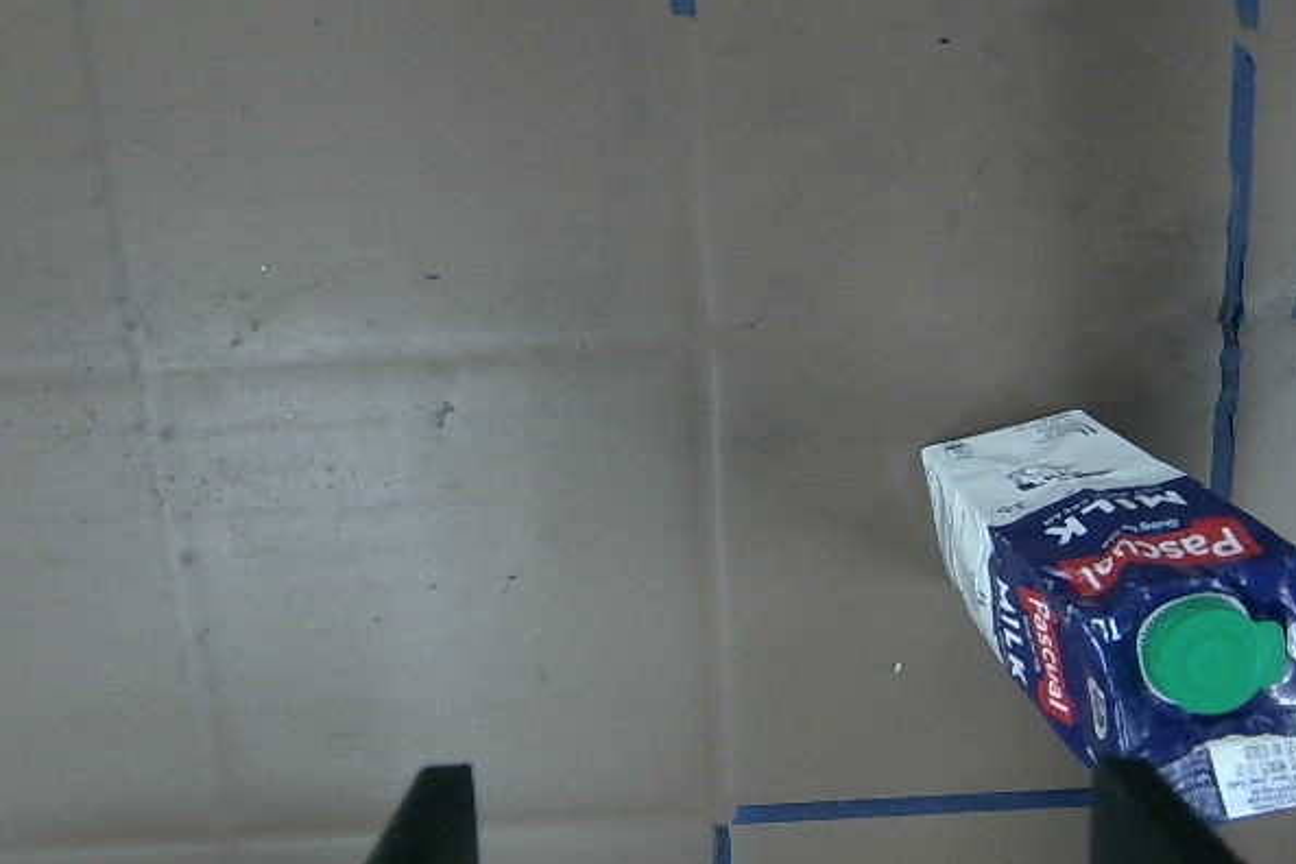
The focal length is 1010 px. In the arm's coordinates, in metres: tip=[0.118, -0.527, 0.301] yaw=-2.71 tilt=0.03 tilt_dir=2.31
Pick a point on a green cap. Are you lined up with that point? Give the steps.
Green cap: at (1209, 657)
Spot straight below the gripper: (723, 449)
Gap right in the picture ≈ 0.127 m
Gap up in the picture ≈ -0.028 m
Picture right, in the arm's axes = (cos(yaw), sin(yaw)) = (cos(-2.71), sin(-2.71)) = (-0.908, -0.418)
Picture up, in the arm's axes = (-sin(yaw), cos(yaw)) = (0.418, -0.908)
Move = gap right × picture right + gap up × picture up = 0.127 × (-0.908, -0.418) + (-0.028) × (0.418, -0.908) = (-0.127, -0.028) m
New position = tip + move = (0.118, -0.527) + (-0.127, -0.028) = (-0.009, -0.555) m
Length of the move = √((-0.127)² + (-0.028)²) = 0.130 m
Lined up (within 0.02 m)? 0.130 ≥ 0.02, so no
